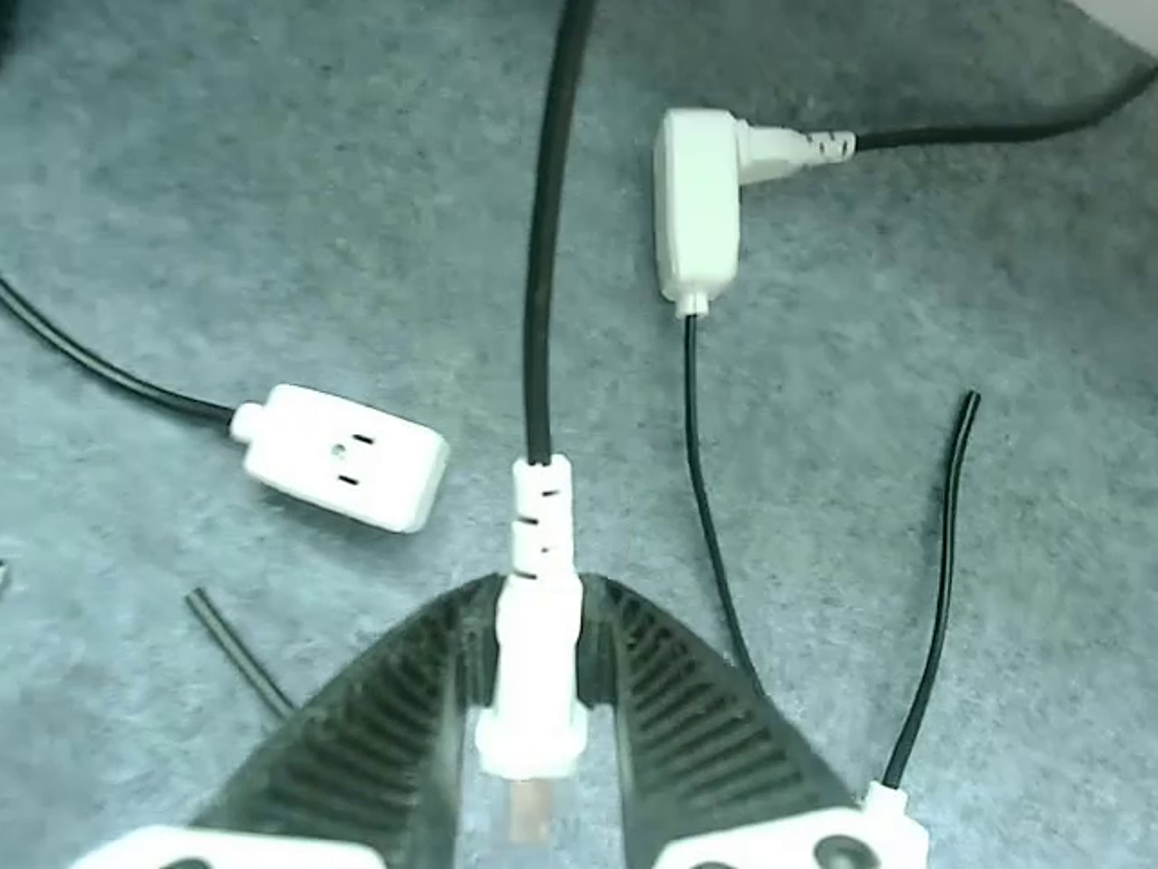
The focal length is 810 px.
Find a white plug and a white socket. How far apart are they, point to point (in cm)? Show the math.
White plug: at (529, 668), depth ≈ 11.1 cm
White socket: at (342, 455), depth ≈ 22.5 cm
Difference across the image ≈ 6.7 cm
Depth difference = 22.5 − 11.1 = 11.4 cm
Straight-line distance = √(difference across the image² + depth difference²) = √(6.7² + 11.4²) = 13.2 cm
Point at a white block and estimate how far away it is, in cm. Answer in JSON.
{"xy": [695, 203], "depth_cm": 23.6}
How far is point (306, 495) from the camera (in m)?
0.226
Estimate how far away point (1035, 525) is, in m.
0.279
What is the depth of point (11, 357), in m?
0.234
